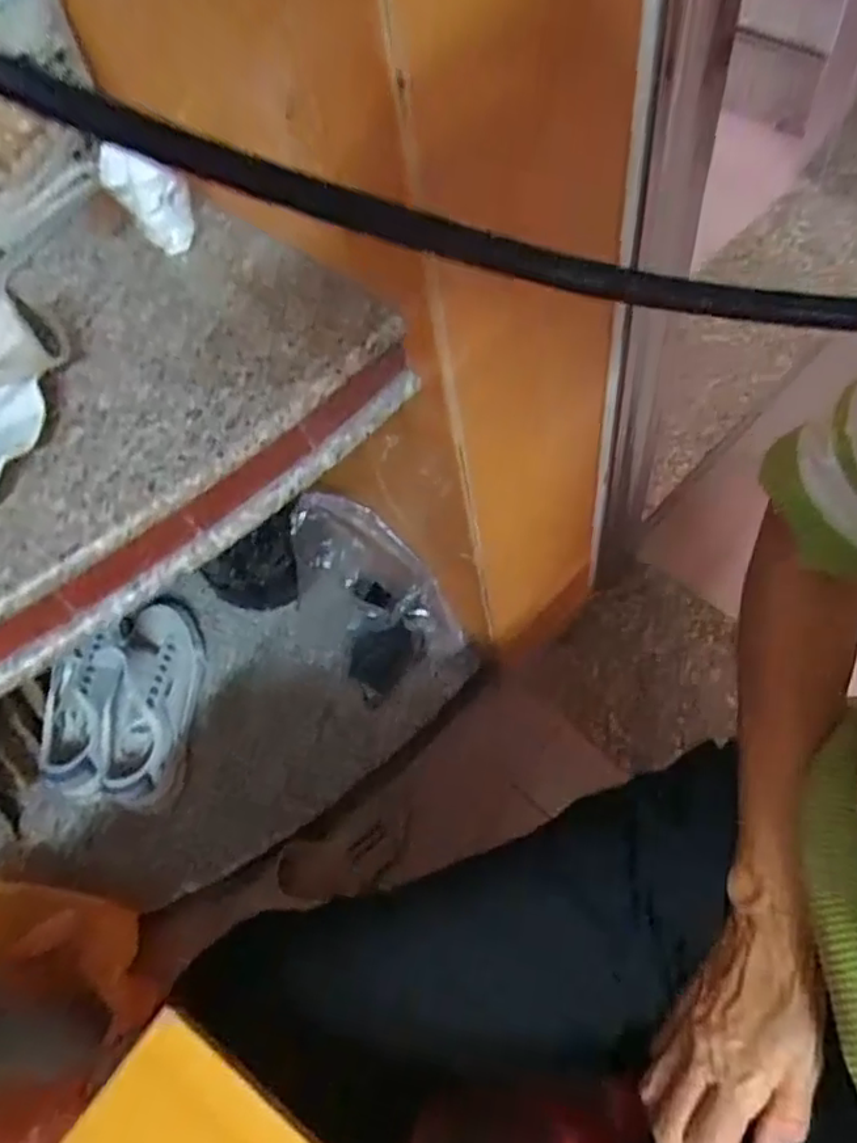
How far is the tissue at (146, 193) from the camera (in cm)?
43.8
